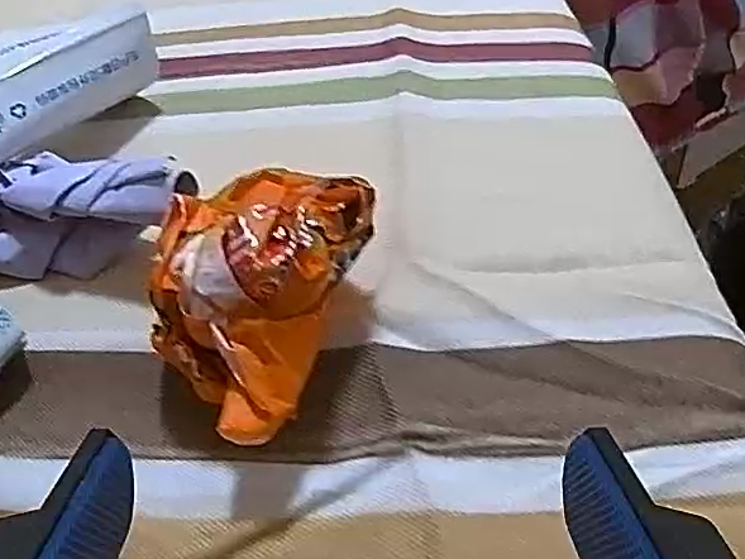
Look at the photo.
Which way does the white packet at (8, 115) slide in the picture if it's pulled away from the crumpled orange wrapper, left or right?
Left.
If the white packet at (8, 115) is to end up where the crumpled orange wrapper is now, must it go left or right in the camera view?
Right.
Which of the crumpled orange wrapper or the white packet at (8, 115) sits with a smaller gap to the image's upper border?
The white packet.
